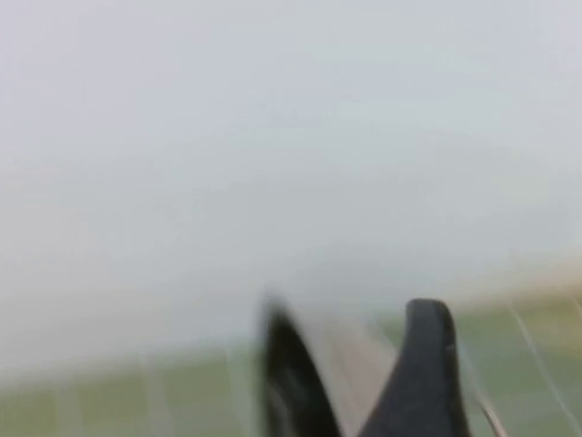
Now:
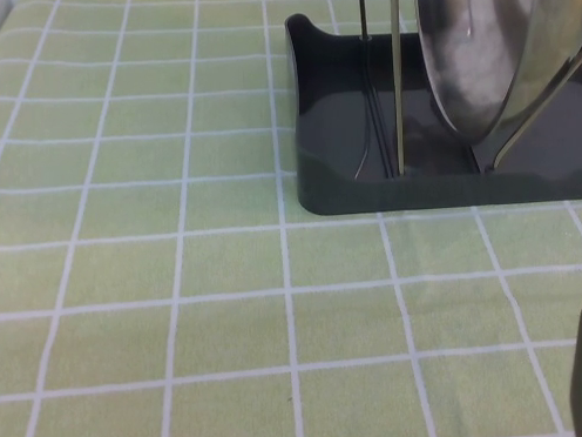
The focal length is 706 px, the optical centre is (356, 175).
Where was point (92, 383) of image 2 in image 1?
out of view
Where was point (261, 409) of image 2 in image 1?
out of view
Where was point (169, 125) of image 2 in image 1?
out of view
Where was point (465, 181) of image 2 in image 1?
out of view
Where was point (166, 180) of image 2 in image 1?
out of view
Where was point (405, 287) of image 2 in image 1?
out of view
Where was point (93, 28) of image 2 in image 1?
out of view
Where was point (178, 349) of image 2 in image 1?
out of view
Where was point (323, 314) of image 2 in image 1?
out of view
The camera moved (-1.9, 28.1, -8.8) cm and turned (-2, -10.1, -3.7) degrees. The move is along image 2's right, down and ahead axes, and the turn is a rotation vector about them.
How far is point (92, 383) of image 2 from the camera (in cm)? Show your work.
Same point in image 1: out of view, so can't triangulate
Depth by eye ≈ 28.8 cm
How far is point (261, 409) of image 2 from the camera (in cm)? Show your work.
Same point in image 1: out of view, so can't triangulate
Depth by eye ≈ 28.0 cm
